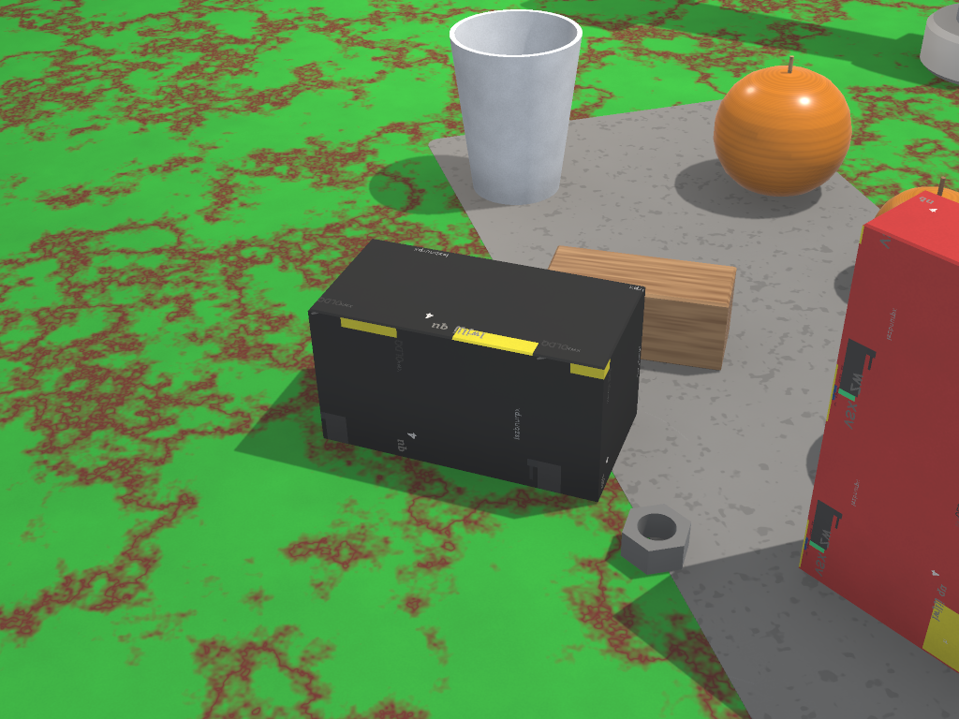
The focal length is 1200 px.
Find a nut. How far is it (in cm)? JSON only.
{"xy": [655, 550], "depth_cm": 48.2}
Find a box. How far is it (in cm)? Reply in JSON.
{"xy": [479, 365], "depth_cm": 50.6}
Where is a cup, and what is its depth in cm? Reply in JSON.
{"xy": [516, 99], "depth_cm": 70.1}
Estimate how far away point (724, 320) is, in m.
0.585
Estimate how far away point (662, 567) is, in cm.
48.9
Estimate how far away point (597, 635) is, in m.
0.465
